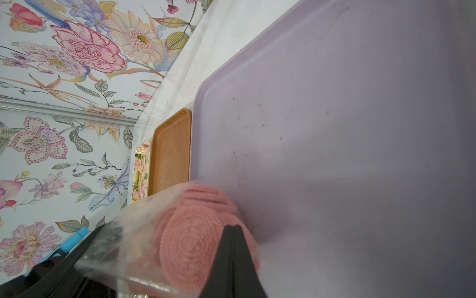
[request] alignment move for the pink cookies located at (x=190, y=245) in centimetres?
[reply] left 2.4 cm and down 0.0 cm
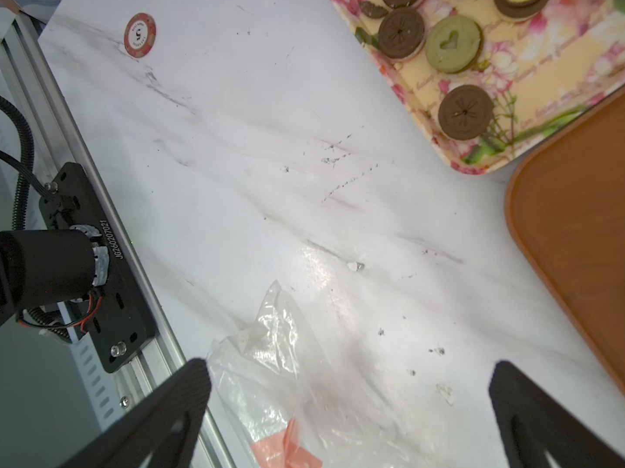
[request] alignment move for the red chip in centimetres?
[reply] left 20.3 cm and up 10.7 cm
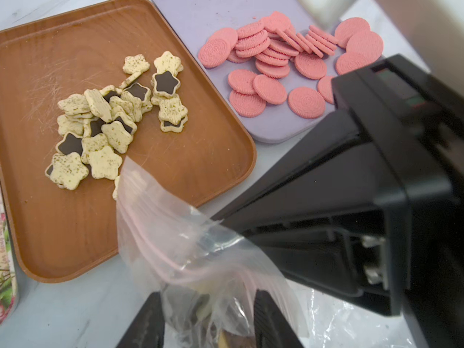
[request] alignment move for the star biscuits in centimetres?
[reply] left 10.7 cm and up 1.6 cm
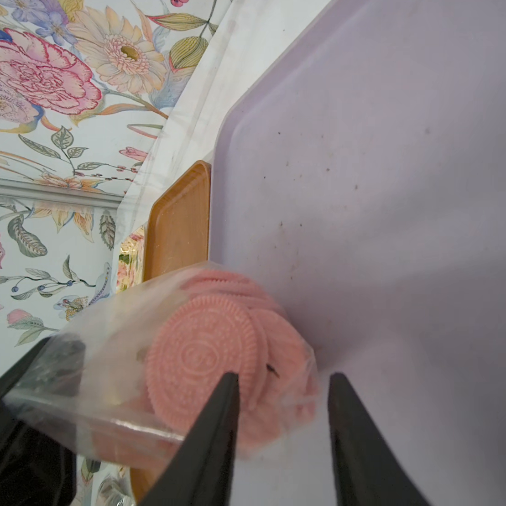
[request] alignment move for the lilac tray located at (x=472, y=195) in centimetres?
[reply] right 5.6 cm and up 5.3 cm
